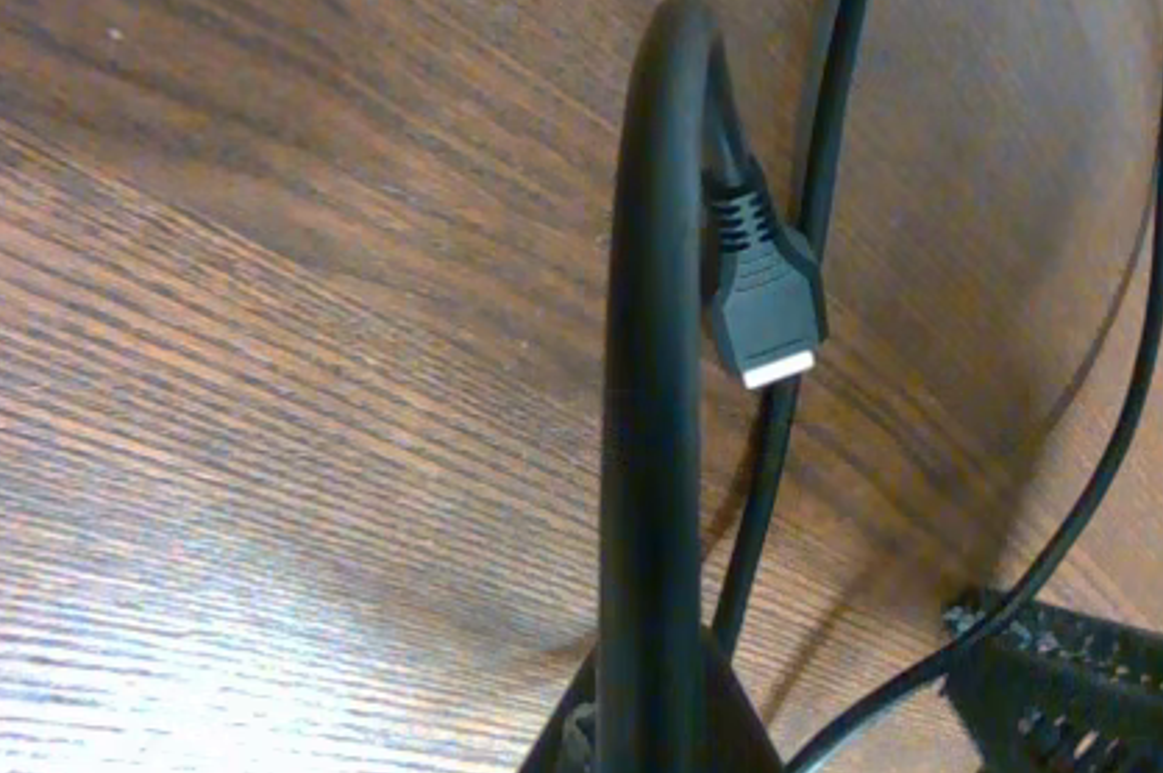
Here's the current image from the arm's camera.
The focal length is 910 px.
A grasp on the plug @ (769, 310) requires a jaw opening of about 0.7 inches.
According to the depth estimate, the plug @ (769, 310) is 6.1 inches from the camera.
